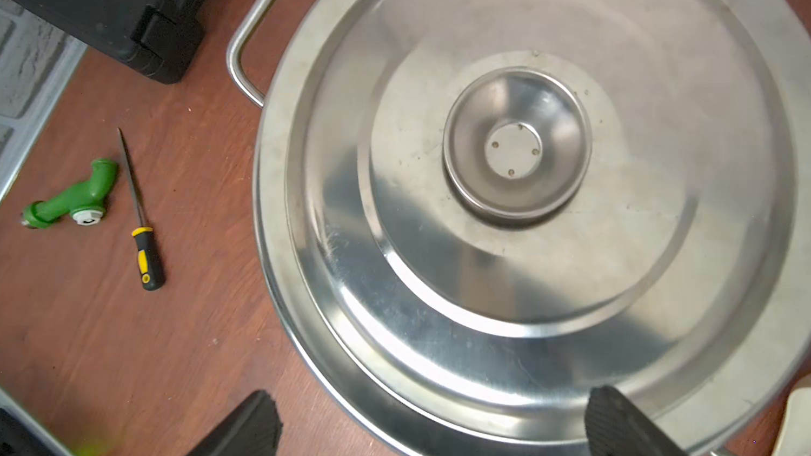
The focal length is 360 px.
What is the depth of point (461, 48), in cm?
17.6
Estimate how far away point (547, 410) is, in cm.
15.3
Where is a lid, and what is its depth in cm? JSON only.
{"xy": [559, 262], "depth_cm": 16.1}
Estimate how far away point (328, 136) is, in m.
0.179
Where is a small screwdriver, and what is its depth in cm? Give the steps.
Pixel: (152, 273)
Endpoints: (122, 134), (155, 289)
Apparent size = √((155 − 122)² + (289 − 134)²) = 158 px
True size ≈ 16.1 cm
Distance = focal length × true size / apparent size = 360 × 16.1 / 158 = 36.7 cm
